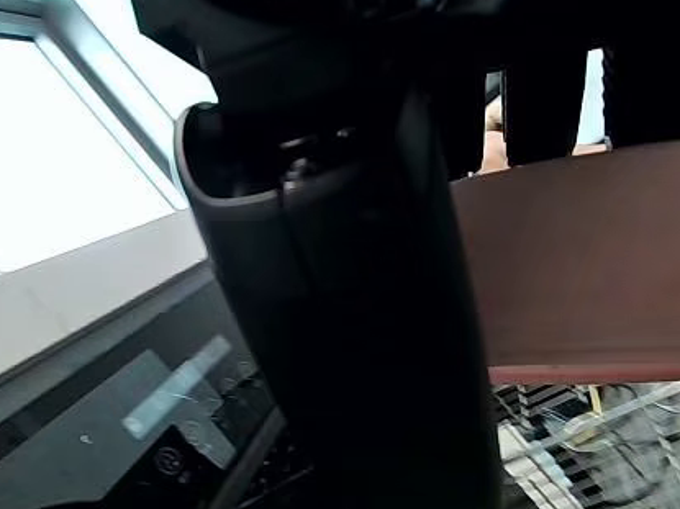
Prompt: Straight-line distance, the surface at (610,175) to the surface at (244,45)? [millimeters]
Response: I get 60 millimeters.

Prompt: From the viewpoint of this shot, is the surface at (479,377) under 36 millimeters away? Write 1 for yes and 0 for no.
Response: 0

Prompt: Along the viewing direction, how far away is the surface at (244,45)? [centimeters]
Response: It's roughly 5.0 centimeters from the lens.

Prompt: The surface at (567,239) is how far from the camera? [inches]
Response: It's roughly 3.2 inches from the lens.

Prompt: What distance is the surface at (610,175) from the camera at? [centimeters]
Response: About 8.1 centimeters from the camera.

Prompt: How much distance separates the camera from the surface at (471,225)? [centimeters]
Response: Approximately 8.3 centimeters.

